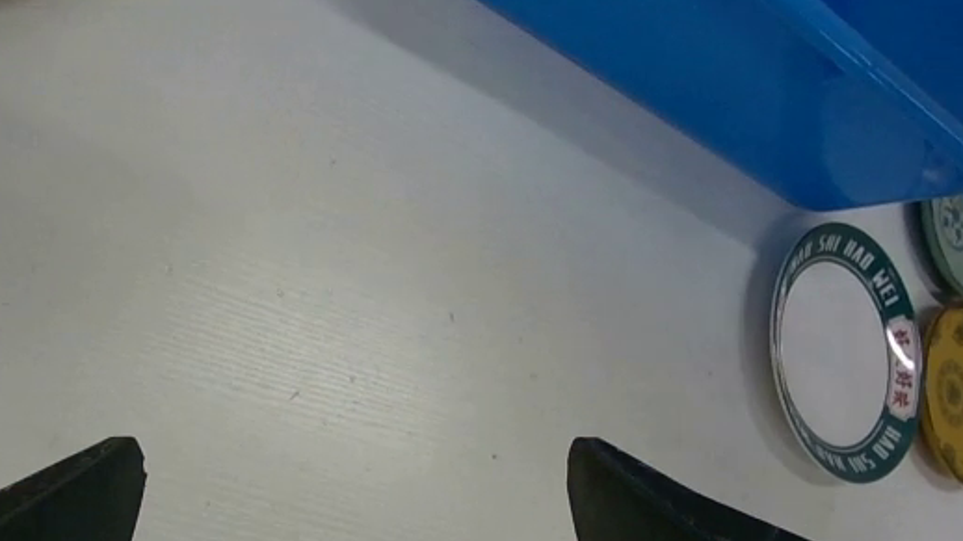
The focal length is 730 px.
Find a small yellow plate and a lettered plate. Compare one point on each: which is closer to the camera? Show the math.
Small yellow plate: pixel (952, 409), depth ≈ 58.1 cm
Lettered plate: pixel (844, 339), depth ≈ 51.5 cm
Comparison: 51.5 < 58.1
Closer to the camera: lettered plate
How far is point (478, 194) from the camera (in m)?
0.375
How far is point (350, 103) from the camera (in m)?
0.344
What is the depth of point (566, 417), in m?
0.389
